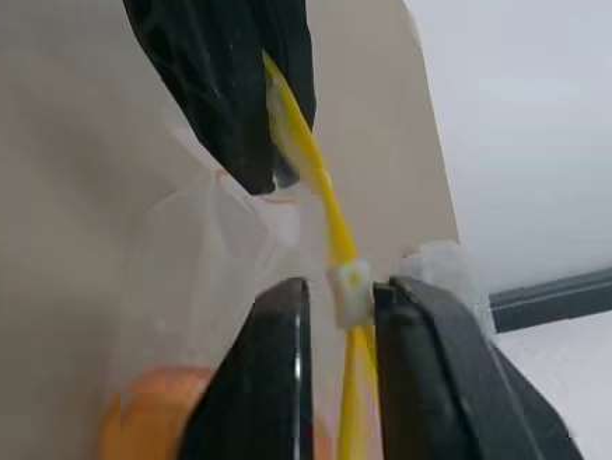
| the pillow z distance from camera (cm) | not in view |
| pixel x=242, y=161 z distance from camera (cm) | 11.7 |
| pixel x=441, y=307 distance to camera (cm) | 7.6 |
